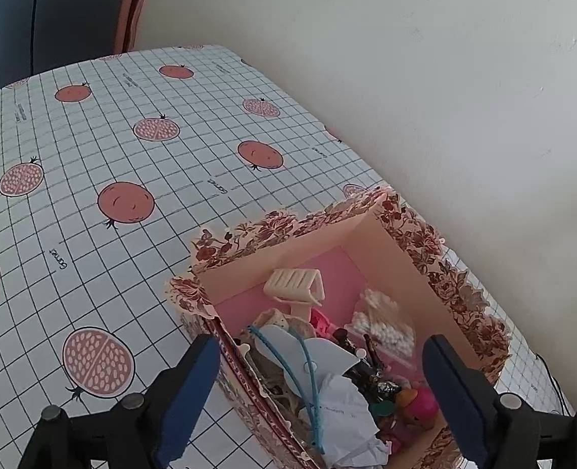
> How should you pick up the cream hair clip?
Grip it gently by its solid body and lift it straight up so it doesn't snag on the things around it.
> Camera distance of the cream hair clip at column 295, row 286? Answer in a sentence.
From where the picture was taken, the cream hair clip at column 295, row 286 is about 11.6 inches away.
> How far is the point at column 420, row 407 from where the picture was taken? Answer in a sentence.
The depth of the point at column 420, row 407 is 9.8 inches.
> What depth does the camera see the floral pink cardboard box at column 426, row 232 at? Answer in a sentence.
The distance from the camera to the floral pink cardboard box at column 426, row 232 is 12.2 inches.
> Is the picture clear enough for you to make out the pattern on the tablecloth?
Yes, the image is sharp and bright enough to see the printed pattern clearly.
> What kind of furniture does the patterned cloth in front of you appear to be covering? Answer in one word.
Table
